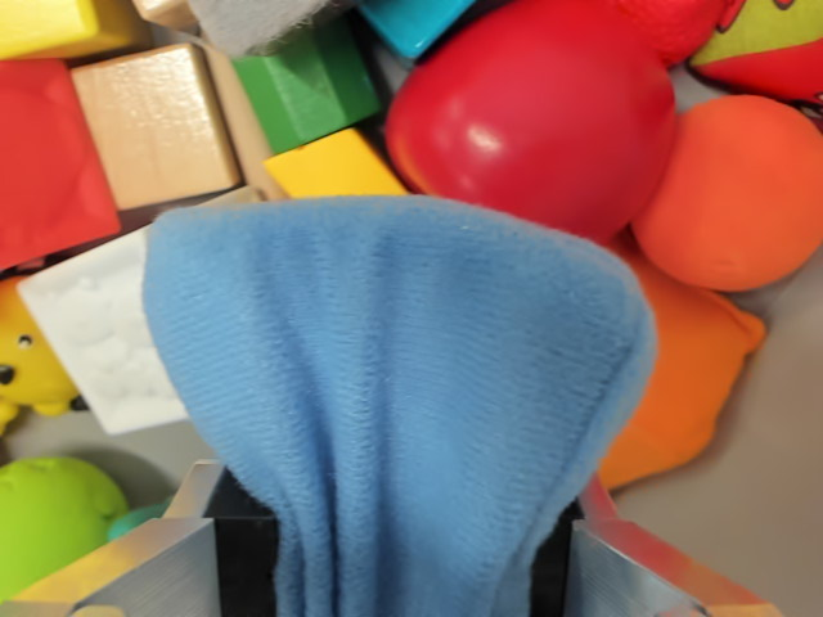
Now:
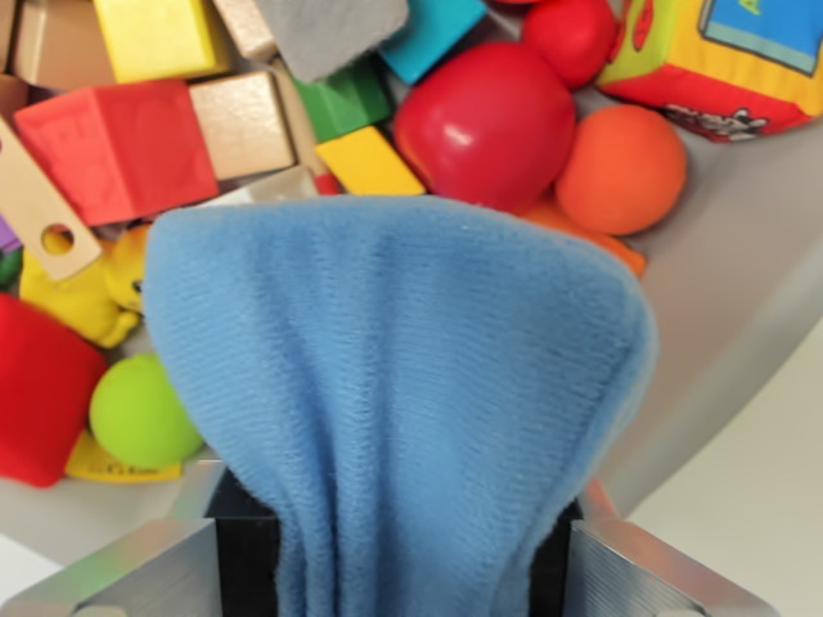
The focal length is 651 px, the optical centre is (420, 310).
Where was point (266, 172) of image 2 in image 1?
[195, 198]
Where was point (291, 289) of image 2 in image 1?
moved
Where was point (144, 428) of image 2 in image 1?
[18, 579]
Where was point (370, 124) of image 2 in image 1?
[351, 124]
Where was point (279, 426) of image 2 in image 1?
moved
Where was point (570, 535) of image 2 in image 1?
on the gripper
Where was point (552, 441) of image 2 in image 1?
moved
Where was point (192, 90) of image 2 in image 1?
[76, 75]
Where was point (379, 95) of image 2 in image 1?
[364, 80]
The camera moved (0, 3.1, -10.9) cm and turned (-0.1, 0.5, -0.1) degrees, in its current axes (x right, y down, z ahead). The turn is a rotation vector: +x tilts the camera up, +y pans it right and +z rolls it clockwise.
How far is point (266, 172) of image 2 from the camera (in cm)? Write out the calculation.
Same point in image 1: (195, 198)
Lens distortion: small
Without the rotation = (195, 198) rotated by (0.1, -0.5, 0.1) degrees = (189, 196)
Parallax in x = 189 - 266 = -77 px
Pixels from centre = 189 - 420 = -231 px
Depth = (focal length * move right - pixels from centre * move ahead) / parallax = (651 * 0 - (-231) * (-10.9)) / (-77) = (0 - 2517.9) / (-77) = -2517.9 / (-77) = 32.7 cm
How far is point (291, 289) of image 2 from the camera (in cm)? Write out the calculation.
Same point in image 1: it moved, so can't triangulate
Estimated depth ≈ 8.2 cm
